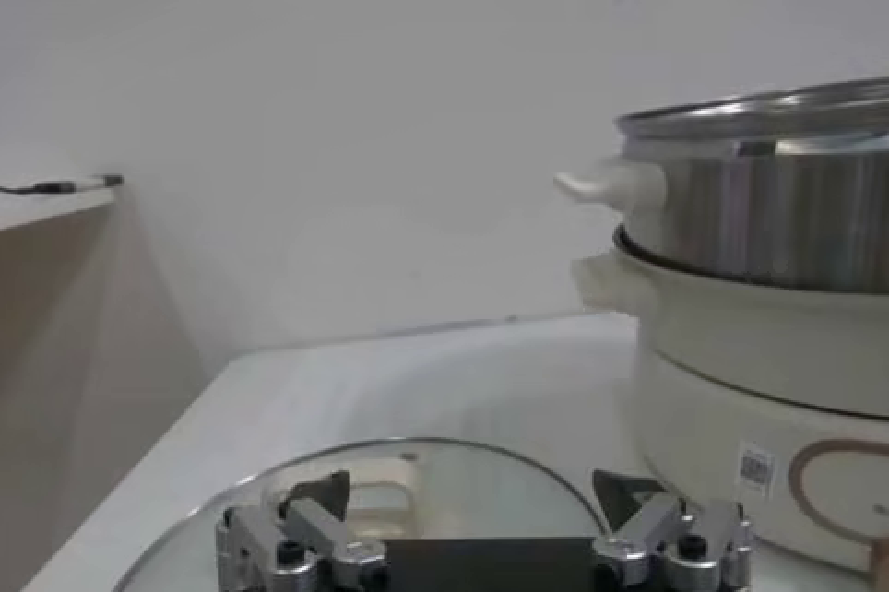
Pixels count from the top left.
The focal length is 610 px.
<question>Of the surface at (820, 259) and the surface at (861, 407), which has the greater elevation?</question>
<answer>the surface at (820, 259)</answer>
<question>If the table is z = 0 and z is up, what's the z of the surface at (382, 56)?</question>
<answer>29.7 cm</answer>
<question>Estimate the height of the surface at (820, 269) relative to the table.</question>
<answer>15.7 cm</answer>
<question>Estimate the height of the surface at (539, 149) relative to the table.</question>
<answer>18.6 cm</answer>
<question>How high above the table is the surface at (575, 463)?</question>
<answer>0.0 cm</answer>
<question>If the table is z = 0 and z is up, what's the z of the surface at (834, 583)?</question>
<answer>0.0 cm</answer>
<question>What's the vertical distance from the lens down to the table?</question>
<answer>23.9 cm</answer>
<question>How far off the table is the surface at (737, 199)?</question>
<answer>18.5 cm</answer>
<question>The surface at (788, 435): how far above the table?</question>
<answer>7.4 cm</answer>
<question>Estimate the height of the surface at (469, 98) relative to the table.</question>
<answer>24.6 cm</answer>
